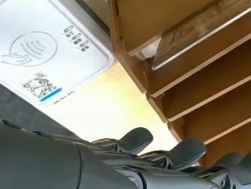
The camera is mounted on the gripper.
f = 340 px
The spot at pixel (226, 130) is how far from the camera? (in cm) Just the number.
22.0

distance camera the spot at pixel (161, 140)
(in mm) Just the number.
378

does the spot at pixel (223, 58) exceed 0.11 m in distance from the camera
Yes

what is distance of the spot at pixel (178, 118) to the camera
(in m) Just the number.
0.240

